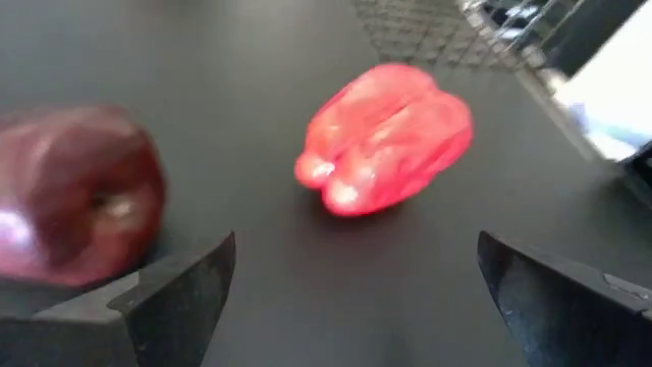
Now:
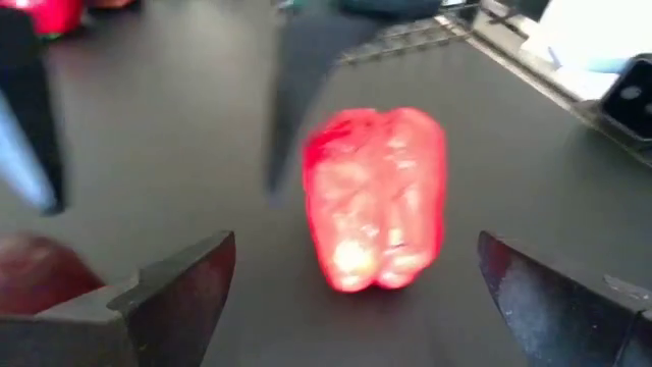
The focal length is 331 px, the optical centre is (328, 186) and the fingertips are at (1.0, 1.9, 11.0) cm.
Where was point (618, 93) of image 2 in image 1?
[643, 159]
